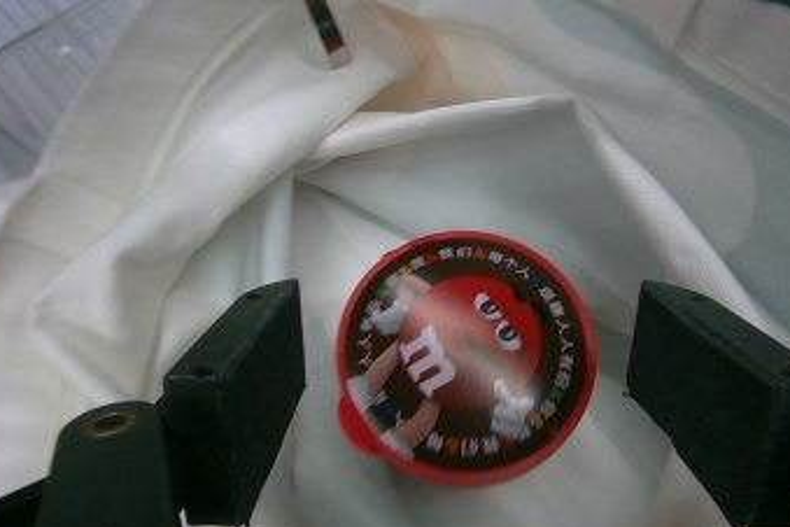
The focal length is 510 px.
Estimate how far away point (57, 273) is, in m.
0.16
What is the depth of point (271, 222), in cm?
18.2
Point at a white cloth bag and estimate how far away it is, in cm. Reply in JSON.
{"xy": [250, 157], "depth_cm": 16.5}
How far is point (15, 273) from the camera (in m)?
0.16
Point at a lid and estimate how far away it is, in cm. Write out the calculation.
Pixel: (467, 348)
Edges: (336, 357), (595, 357)
Size in the image = 595 - 336 = 259 px
Physical size ≈ 6.2 cm
Distance = focal length · physical size / size in the image = 510 · 6.2 / 259 = 12.2 cm
